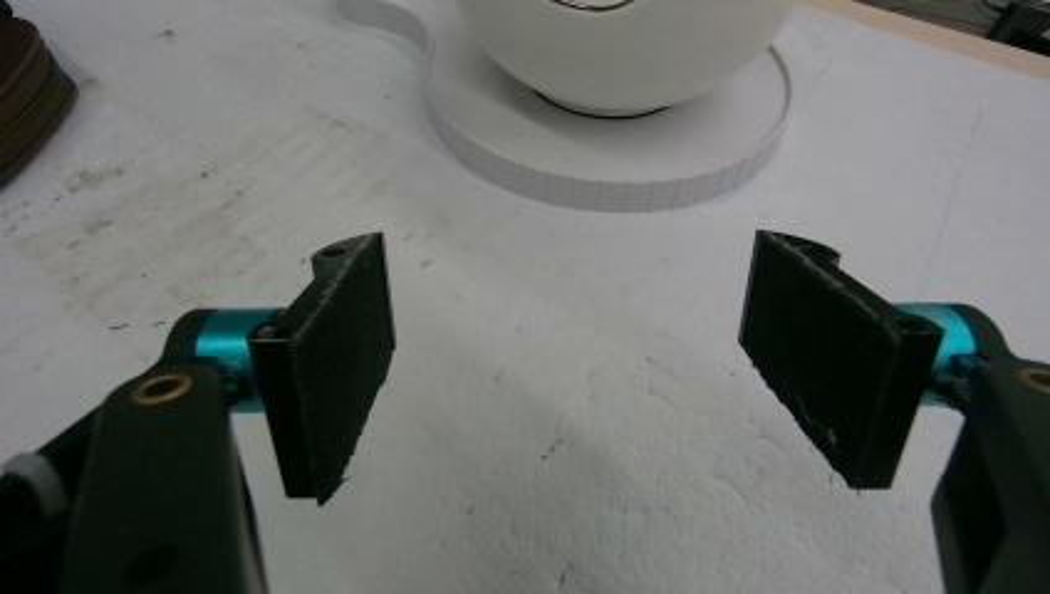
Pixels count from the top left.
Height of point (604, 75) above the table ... 4.3 centimeters.
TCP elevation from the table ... 5.2 centimeters.
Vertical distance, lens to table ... 14.6 centimeters.
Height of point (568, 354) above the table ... 0.0 centimeters.
